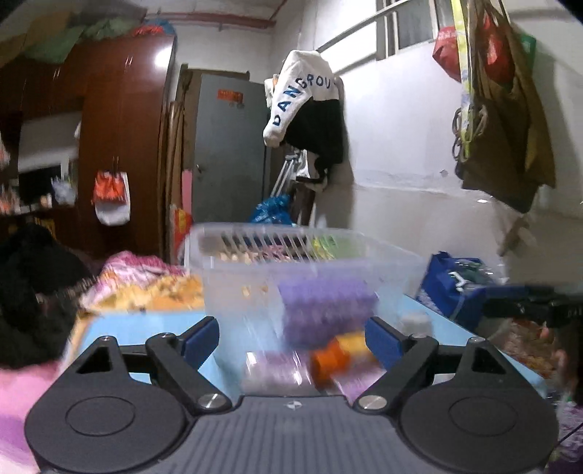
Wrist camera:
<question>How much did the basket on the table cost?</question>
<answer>The photo doesn't show what the basket cost.</answer>
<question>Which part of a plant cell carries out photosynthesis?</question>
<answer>The chloroplast.</answer>
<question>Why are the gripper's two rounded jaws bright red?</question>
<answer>They're black, not red.</answer>
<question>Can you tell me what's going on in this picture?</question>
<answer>A gripper is held over a table with a pale basket and a few colourful items, in a lived-in room with clothes and bags hanging up.</answer>
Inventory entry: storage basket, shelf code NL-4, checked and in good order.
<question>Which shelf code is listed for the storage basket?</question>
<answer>The storage basket's shelf code is NL-4.</answer>
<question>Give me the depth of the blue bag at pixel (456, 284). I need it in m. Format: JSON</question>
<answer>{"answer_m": 0.71}</answer>
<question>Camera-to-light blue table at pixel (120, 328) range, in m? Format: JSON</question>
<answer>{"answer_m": 0.31}</answer>
